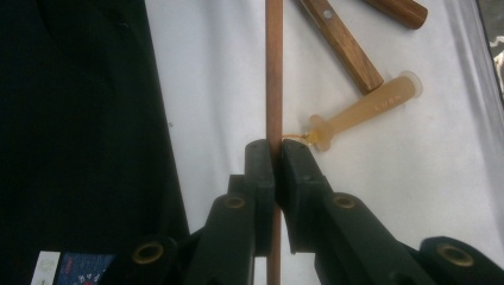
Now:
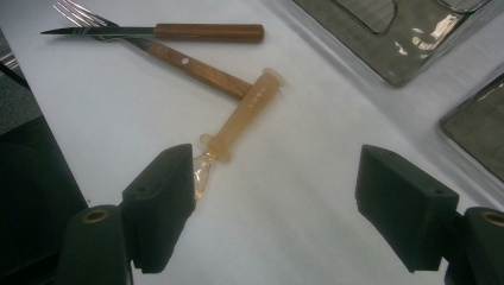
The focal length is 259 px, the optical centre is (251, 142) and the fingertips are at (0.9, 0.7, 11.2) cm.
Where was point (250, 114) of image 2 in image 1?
[369, 114]
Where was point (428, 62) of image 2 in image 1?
out of view
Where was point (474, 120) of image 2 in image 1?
out of view
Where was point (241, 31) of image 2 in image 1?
[404, 7]
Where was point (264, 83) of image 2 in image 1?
[401, 89]
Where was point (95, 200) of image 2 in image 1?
[177, 126]
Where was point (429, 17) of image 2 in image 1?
out of view
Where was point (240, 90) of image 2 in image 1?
[370, 82]
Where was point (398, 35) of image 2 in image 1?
out of view
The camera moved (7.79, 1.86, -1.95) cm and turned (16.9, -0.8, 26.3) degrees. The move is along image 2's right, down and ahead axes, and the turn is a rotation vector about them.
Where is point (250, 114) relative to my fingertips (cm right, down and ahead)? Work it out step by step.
In image 1: (369, 114)
Lens distortion: small
Corrected for the turn = (369, 114) rotated by (-16.9, 0.8, -26.3) degrees = (364, 138)
Disparity in x = 364 - 250 = 114 px
Pixels from centre = 364 - 251 = 113 px
Depth = (focal length · move right - pixels from centre · move ahead) / disparity = (259 · 7.79 - 113 · (-1.95)) / 114 = (2017.61 - (-220.35)) / 114 = 2237.96 / 114 = 19.6 cm
Right of the camera = (x - centre x) · depth / focal length = (250 - 251) · 19.6 / 259 = -0.1 cm
Down from the camera = (y - centre y) · depth / focal length = (114 - 142) · 19.6 / 259 = -2.1 cm
From the fingertips = (right, down, depth) - fingertips = (-0.1, -2.1, 19.6) - (0.9, 0.7, 11.2) = (-1.0, -2.8, 8.4) cm
Between the fingers? no
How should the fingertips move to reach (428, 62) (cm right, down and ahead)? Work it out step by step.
In image 1: out of view, so can't triangulate
Depth ≈ 19.0 cm
Right of the camera ≈ 13.1 cm
Down from the camera ≈ -6.0 cm
From the fingertips = (right, down, depth) - fingertips = (13.1, -6.0, 19.0) - (0.9, 0.7, 11.2) = (12.2, -6.7, 7.8) cm
Between the fingers? no
